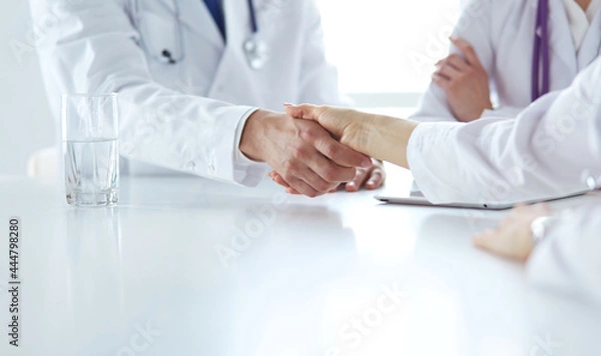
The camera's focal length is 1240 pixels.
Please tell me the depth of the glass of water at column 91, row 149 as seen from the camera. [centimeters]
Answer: 142 cm.
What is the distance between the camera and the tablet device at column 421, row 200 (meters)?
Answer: 1.45 m.
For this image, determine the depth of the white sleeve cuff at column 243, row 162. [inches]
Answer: 61 in.
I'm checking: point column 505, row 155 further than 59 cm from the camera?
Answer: Yes.
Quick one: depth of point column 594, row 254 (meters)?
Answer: 0.87 m.
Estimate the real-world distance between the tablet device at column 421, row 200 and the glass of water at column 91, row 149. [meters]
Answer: 0.39 m.
